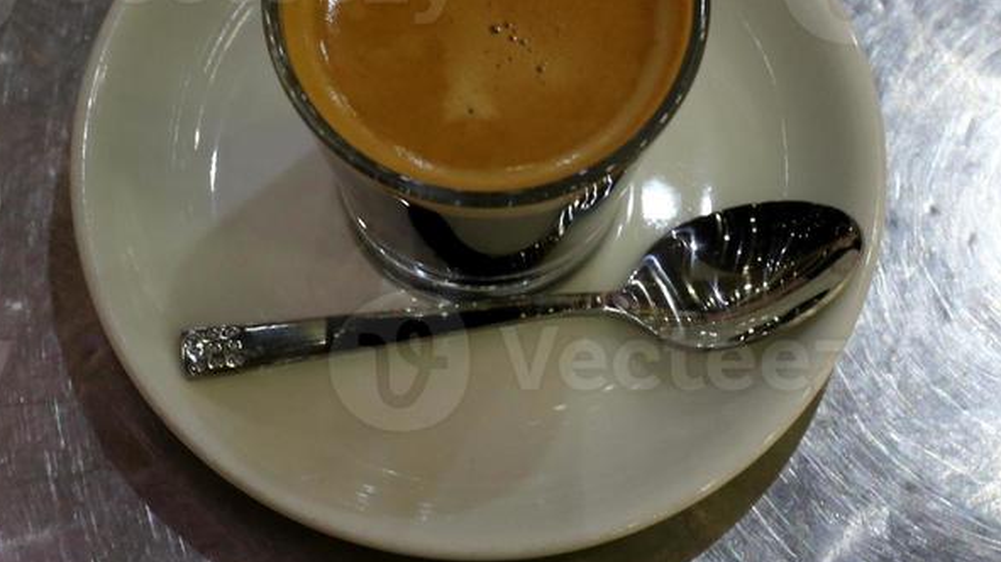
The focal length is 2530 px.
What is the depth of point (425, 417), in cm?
37.4
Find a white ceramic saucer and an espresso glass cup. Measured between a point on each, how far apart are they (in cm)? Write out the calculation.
White ceramic saucer: at (451, 400), depth ≈ 37.5 cm
Espresso glass cup: at (470, 214), depth ≈ 35.6 cm
Difference in the image plane ≈ 2.9 cm
Depth difference = 37.5 − 35.6 = 1.9 cm
Distance = √(difference in the image plane² + depth difference²) = √(2.9² + 1.9²) = 3.5 cm
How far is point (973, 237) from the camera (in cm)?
41.3
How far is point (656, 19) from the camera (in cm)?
36.3
